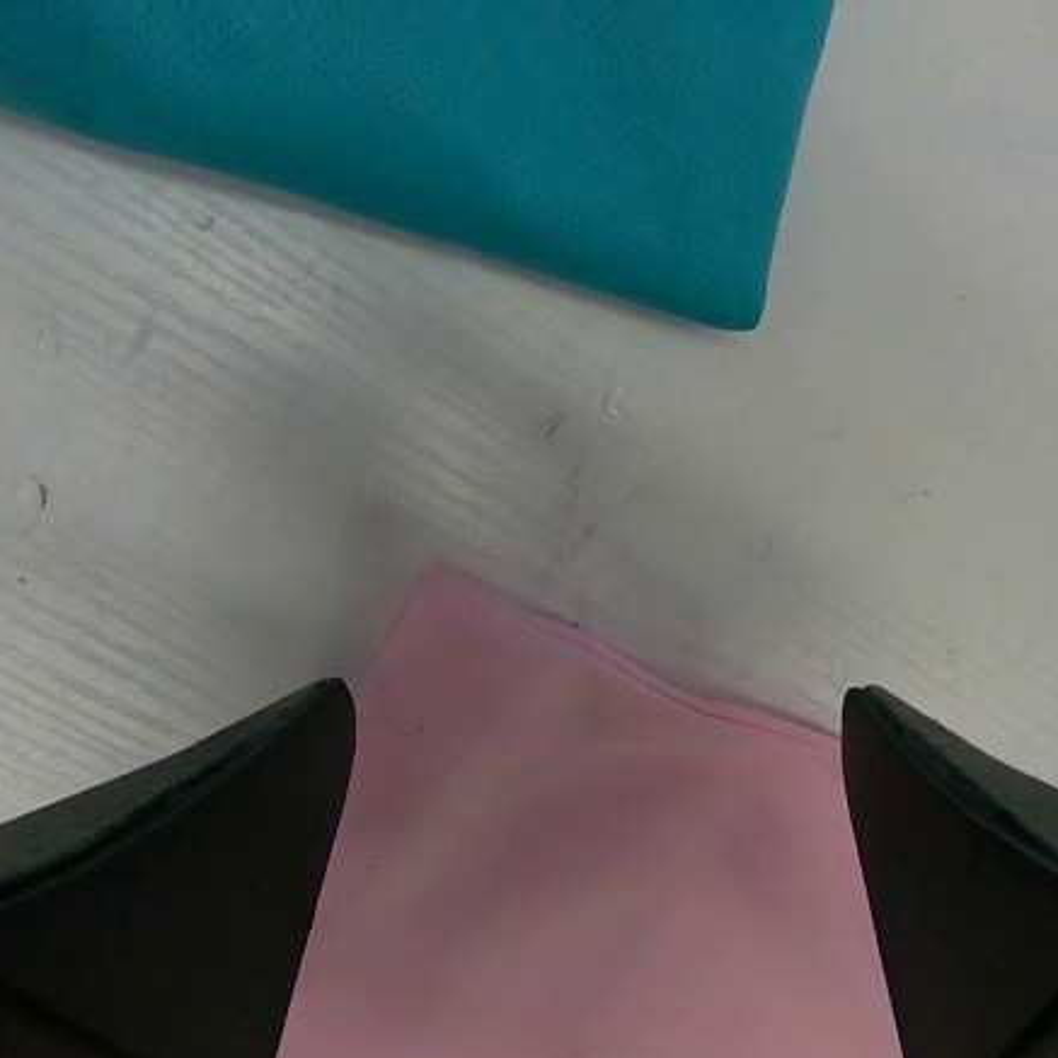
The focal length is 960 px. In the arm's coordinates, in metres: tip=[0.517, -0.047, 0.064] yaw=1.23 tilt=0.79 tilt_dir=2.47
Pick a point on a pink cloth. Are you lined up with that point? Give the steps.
Pink cloth: at (591, 945)
Spot straight below the gripper: (542, 645)
Gap right in the image ≈ 0.010 m
Gap up in the image ≈ -0.068 m
Image right, in the arm's axes = (cos(yaw), sin(yaw)) = (cos(1.23), sin(1.23)) = (0.334, 0.942)
Image up, in the arm's axes = (-sin(yaw), cos(yaw)) = (-0.942, 0.334)
Move = gap right × image right + gap up × image up = 0.010 × (0.334, 0.942) + (-0.068) × (-0.942, 0.334) = (0.067, -0.013) m
New position = tip + move = (0.517, -0.047) + (0.067, -0.013) = (0.584, -0.060) m
Length of the move = √(0.067² + (-0.013)²) = 0.068 m
Lined up (within 0.02 m)? 0.068 ≥ 0.02, so no
